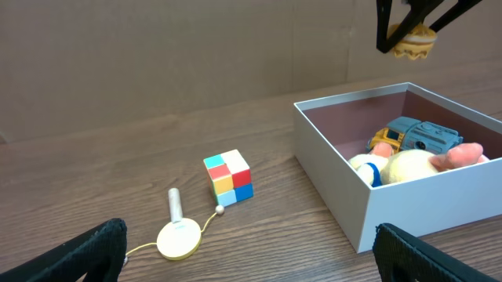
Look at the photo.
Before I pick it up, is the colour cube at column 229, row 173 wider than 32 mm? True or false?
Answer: True
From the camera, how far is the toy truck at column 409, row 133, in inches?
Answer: 12.7 in
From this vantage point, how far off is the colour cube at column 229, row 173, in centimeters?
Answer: 31.5 cm
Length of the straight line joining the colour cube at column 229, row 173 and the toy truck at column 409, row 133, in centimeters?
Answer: 23.4 cm
